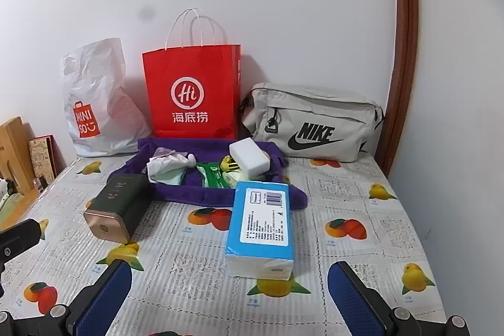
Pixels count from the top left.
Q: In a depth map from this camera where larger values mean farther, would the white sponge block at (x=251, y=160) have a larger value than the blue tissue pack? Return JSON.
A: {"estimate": "yes"}
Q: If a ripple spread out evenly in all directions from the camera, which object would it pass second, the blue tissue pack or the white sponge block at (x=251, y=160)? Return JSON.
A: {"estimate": "the white sponge block"}
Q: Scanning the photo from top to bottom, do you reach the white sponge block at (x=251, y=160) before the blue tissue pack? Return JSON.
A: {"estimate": "yes"}
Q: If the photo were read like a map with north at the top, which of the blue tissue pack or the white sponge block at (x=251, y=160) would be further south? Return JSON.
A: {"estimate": "the blue tissue pack"}
